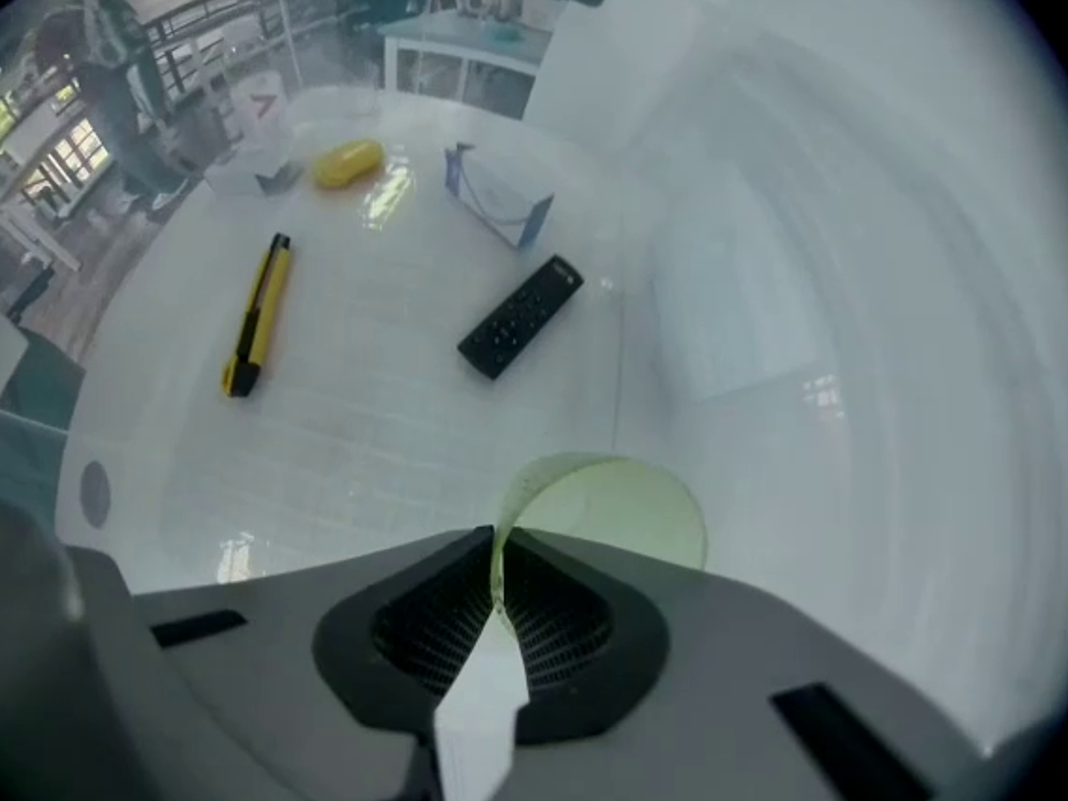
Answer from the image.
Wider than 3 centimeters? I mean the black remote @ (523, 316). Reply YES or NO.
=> YES
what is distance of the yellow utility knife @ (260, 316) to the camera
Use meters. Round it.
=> 0.22 meters or so.
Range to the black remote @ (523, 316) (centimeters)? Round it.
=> About 26 centimeters.
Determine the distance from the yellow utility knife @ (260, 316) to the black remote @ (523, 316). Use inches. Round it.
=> Approximately 10 inches.
